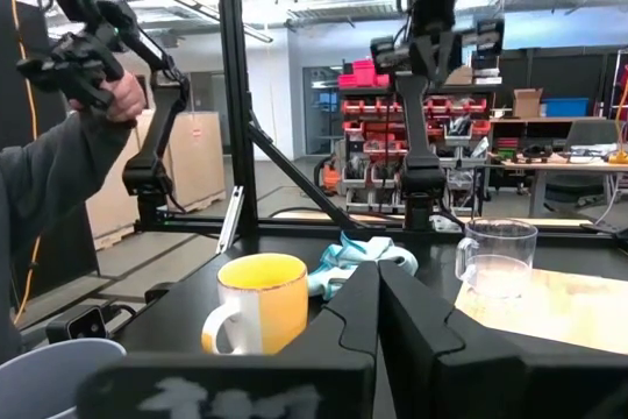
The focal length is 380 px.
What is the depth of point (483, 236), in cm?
37.4
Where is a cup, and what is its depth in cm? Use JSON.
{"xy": [261, 314], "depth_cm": 33.2}
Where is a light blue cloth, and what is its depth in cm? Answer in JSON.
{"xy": [345, 255], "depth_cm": 56.2}
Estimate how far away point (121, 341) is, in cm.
42.1
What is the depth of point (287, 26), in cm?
488.6
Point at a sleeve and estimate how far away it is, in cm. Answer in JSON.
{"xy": [54, 169], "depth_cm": 48.9}
